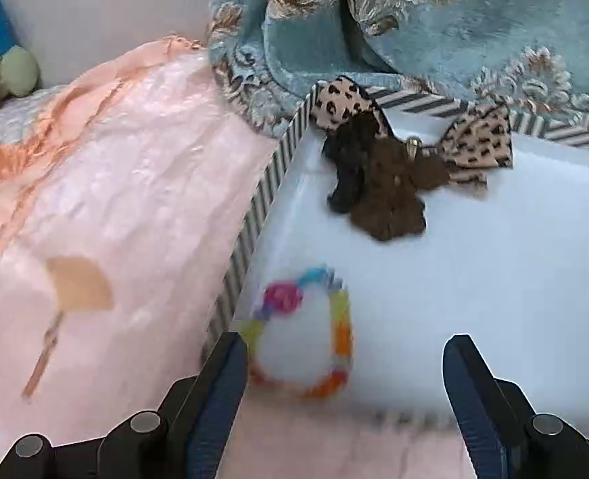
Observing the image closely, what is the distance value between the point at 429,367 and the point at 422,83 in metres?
0.240

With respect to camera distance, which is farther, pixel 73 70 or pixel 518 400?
pixel 73 70

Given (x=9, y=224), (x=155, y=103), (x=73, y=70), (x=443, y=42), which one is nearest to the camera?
(x=9, y=224)

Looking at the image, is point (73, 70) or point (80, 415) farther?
point (73, 70)

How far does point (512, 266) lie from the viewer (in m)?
0.226

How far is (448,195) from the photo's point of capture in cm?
26.3

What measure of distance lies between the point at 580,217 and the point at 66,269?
359 mm

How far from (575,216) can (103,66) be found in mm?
479

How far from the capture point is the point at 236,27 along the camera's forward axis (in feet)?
1.051

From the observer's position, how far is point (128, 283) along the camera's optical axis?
0.248 meters

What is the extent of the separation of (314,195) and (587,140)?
0.710 ft

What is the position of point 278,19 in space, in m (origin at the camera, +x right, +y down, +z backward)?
(-0.017, -0.178, -0.306)

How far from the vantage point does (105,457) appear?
2.62 inches

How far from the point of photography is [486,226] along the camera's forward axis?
24.6cm

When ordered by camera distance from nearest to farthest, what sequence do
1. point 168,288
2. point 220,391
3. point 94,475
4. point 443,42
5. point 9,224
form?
point 94,475 < point 220,391 < point 168,288 < point 9,224 < point 443,42

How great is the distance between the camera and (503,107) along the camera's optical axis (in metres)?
0.244

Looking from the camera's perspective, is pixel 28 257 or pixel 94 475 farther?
pixel 28 257

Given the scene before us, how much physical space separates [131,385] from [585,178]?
0.346 m

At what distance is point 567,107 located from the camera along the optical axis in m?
0.289

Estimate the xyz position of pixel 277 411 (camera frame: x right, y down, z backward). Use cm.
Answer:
(-1.0, 8.2, -18.8)

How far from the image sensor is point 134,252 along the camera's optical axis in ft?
0.863

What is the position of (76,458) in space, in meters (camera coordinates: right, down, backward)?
(-0.049, 0.046, -0.072)

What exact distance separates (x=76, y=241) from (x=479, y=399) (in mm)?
275
